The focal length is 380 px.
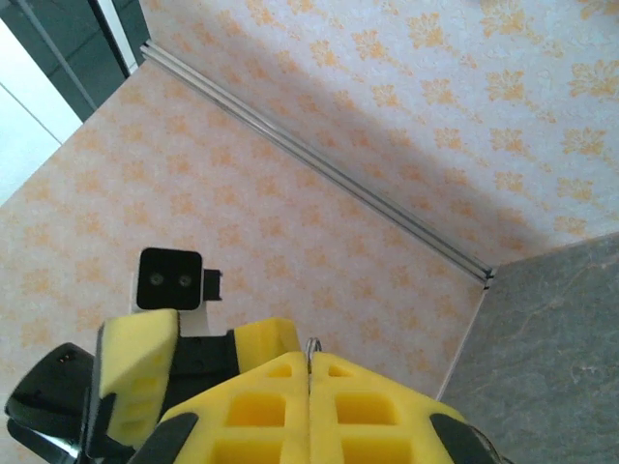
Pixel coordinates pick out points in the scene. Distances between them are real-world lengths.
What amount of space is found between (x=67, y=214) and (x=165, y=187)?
200mm

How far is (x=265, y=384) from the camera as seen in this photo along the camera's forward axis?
0.241 feet

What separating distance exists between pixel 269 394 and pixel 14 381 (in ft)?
2.763

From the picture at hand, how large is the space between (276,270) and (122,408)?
660mm

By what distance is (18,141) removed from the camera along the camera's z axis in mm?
2079

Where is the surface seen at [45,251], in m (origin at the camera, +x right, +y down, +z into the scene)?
(-0.529, 0.046, 0.740)

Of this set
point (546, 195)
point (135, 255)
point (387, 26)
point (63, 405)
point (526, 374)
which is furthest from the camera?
point (135, 255)

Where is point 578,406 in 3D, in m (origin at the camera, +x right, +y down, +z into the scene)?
(0.320, 0.215, 0.452)

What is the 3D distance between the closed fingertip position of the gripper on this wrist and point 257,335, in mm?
113

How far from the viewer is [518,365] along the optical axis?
1.909 feet

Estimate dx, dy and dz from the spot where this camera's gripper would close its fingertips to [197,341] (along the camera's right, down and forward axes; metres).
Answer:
(-0.072, 0.035, 0.141)

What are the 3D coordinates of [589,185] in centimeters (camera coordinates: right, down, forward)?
(39.1, -6.2, 53.0)

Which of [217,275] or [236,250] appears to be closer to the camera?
[217,275]

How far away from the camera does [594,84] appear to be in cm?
41.6

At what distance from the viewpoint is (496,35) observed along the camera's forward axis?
43.1 cm

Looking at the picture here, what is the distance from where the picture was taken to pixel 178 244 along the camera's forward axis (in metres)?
0.790

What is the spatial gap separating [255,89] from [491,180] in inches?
19.84

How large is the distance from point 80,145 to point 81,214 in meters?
0.154

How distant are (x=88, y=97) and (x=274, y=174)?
235.4cm

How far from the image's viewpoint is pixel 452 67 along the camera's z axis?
0.498 metres

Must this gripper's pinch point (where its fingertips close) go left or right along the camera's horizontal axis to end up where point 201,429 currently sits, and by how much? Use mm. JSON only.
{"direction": "left", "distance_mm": 18}

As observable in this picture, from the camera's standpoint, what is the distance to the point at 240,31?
2.205ft

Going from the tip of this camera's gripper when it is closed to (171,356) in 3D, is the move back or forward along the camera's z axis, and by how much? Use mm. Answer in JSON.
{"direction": "forward", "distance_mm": 64}

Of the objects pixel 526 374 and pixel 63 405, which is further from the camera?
pixel 526 374

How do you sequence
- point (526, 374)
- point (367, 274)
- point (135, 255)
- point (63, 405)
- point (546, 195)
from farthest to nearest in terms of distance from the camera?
1. point (367, 274)
2. point (135, 255)
3. point (546, 195)
4. point (526, 374)
5. point (63, 405)

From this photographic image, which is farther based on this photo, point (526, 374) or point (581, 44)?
point (526, 374)

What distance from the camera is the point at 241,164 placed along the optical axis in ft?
2.815
